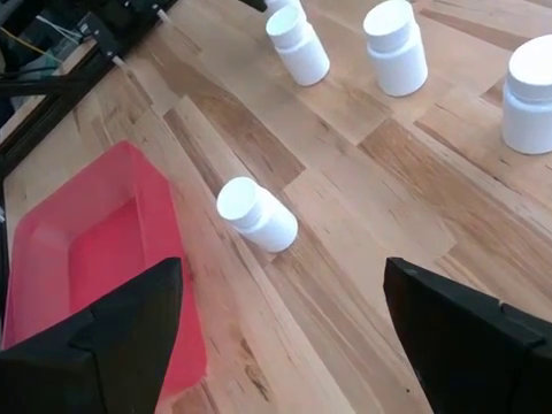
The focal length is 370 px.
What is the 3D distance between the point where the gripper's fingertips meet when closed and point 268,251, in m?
0.214

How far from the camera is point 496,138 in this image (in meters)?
0.281

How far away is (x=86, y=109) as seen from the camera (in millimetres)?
610

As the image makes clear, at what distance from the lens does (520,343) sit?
6.3 cm

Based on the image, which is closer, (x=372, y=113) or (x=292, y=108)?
(x=372, y=113)

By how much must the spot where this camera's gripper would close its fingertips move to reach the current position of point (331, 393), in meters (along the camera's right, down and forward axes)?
(0.034, 0.110, 0.148)

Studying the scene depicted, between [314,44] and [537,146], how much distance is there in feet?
0.669

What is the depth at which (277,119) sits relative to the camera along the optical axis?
0.391 meters

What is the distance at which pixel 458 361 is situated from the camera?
0.077 meters

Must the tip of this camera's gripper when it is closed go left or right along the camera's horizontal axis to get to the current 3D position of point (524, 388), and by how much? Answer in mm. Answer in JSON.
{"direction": "right", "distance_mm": 36}

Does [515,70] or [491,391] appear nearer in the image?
[491,391]

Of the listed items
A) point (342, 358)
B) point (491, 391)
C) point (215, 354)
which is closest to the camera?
point (491, 391)

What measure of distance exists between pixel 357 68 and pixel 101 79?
18.37 inches

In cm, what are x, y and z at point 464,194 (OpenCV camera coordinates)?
(13.4, -0.9, 27.4)

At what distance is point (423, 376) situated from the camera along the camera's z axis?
0.090m

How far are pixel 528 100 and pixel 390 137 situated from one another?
0.109m

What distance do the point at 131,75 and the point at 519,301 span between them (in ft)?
1.912

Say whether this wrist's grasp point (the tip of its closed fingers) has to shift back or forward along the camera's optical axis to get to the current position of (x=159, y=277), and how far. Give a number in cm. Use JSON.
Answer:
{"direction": "back", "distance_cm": 2.1}

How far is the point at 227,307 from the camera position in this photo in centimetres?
32.4

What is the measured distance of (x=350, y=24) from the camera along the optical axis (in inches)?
15.77

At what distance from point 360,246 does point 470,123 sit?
4.98 inches

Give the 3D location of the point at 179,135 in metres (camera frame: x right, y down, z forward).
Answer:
(-0.120, -0.089, 0.458)

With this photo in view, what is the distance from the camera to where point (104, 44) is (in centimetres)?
61.8

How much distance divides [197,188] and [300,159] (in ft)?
0.400

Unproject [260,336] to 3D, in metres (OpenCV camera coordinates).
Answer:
(-0.013, 0.104, 0.298)

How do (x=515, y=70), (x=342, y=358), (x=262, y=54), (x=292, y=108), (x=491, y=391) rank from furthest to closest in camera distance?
(x=262, y=54) → (x=292, y=108) → (x=342, y=358) → (x=515, y=70) → (x=491, y=391)

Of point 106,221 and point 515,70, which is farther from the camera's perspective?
point 106,221
